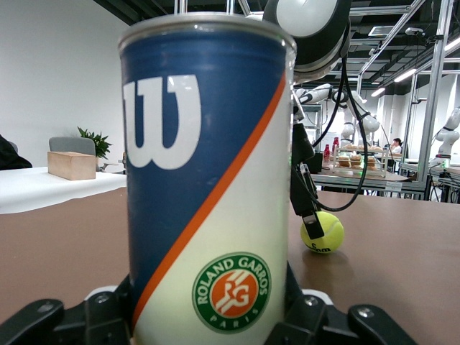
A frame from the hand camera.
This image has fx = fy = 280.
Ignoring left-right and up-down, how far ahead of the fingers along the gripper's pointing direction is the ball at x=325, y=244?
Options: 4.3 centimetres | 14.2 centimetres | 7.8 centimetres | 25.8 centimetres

25.8 centimetres

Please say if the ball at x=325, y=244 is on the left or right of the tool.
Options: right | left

right

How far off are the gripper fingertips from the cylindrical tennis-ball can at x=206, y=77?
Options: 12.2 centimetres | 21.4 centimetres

12.2 centimetres

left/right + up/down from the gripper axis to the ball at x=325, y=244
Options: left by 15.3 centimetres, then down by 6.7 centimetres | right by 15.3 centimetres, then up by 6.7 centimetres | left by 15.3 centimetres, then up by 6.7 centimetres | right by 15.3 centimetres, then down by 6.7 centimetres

right by 15.3 centimetres, then down by 6.7 centimetres

